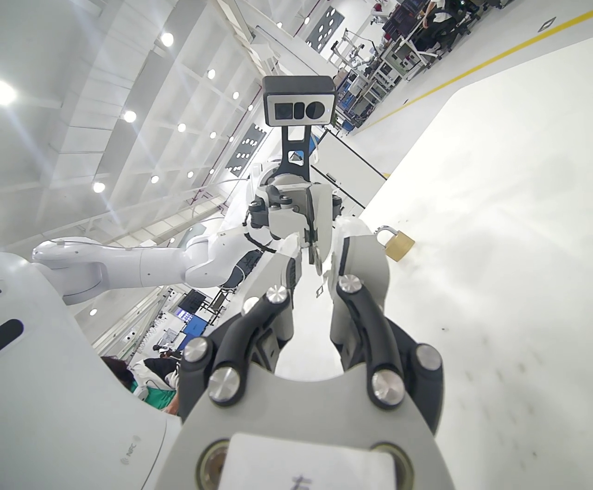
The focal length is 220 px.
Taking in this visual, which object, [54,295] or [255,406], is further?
[54,295]

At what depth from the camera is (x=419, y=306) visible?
0.853 feet

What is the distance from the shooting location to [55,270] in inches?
15.46

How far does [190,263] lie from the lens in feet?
1.620

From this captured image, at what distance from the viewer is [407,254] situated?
1.111 feet

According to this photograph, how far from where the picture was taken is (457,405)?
16.3 cm

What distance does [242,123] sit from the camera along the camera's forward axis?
661.3 centimetres

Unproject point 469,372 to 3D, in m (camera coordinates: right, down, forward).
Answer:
(0.145, 0.120, 0.172)

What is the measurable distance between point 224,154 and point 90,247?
22.784ft

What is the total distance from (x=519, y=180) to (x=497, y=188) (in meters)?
0.023

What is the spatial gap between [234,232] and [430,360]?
0.445 meters

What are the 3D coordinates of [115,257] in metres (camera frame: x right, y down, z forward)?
(-0.388, 0.063, 0.463)

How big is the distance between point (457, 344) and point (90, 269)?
2.034 ft

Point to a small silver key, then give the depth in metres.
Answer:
[316,253], 0.229 metres

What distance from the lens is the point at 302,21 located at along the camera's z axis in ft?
18.763

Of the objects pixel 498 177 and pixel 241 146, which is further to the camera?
pixel 241 146

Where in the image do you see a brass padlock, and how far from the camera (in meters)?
(400, 245), 0.344 meters

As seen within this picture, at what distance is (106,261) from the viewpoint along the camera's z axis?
1.484 ft
